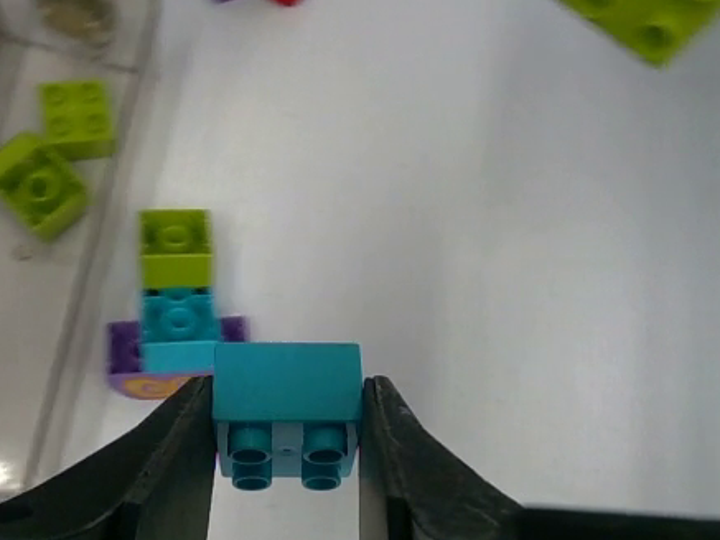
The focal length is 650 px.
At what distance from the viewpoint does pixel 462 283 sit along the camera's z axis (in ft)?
1.174

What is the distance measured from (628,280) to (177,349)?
0.882 ft

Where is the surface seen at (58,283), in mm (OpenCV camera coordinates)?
(-142, 6, 292)

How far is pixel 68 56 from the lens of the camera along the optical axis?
0.321 m

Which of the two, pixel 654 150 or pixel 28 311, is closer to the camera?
pixel 28 311

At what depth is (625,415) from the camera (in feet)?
1.202

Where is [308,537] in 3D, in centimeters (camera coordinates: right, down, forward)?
(-2.4, 12.7, 29.6)

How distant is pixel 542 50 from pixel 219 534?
34.0 centimetres

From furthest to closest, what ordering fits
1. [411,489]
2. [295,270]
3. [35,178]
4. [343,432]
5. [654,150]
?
[654,150] > [295,270] > [35,178] > [343,432] > [411,489]

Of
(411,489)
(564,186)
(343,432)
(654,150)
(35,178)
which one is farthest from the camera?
(654,150)

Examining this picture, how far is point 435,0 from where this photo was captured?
1.329 ft

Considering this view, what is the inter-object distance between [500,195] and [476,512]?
1.053 ft

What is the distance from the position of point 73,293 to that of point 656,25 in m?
0.254

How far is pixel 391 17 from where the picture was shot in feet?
1.285

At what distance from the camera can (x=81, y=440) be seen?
0.277 meters

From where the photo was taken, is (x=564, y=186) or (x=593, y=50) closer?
(x=564, y=186)

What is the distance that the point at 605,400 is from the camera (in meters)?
0.365

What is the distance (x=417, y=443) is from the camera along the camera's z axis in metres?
0.102

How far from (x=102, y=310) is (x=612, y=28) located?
23.9 centimetres

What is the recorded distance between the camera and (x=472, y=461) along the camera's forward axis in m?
0.331

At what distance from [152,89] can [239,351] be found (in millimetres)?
242

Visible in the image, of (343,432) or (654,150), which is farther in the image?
(654,150)

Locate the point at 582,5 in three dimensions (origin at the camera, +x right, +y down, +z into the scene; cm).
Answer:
(5.0, -5.9, 15.5)
